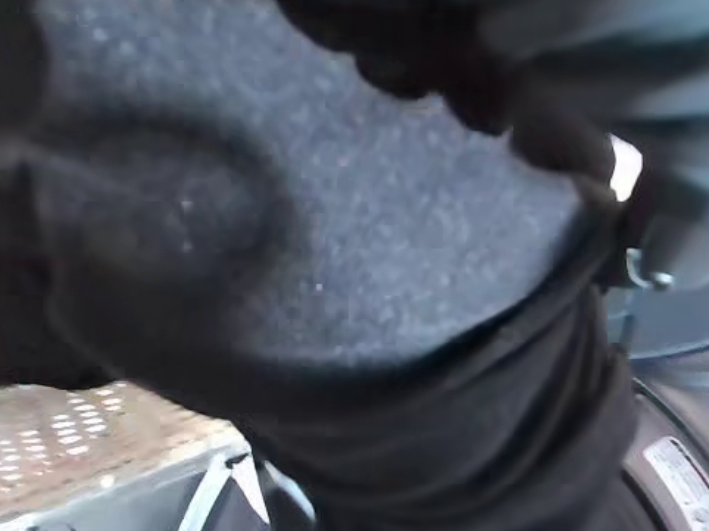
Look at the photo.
Input: I'd like the distance from the camera to the surface at column 131, row 431. In centimetres, please.
Output: 25.8 centimeters
Input: I'd like the distance from the camera to the surface at column 112, row 321. In centimetres, please.
Output: 7.6 centimeters
Input: I'd like the distance from the camera to the surface at column 96, row 172. In centimetres, please.
Output: 6.9 centimeters
Input: I'd like the distance from the camera to the surface at column 61, row 234. In centimetres, please.
Output: 7.2 centimeters
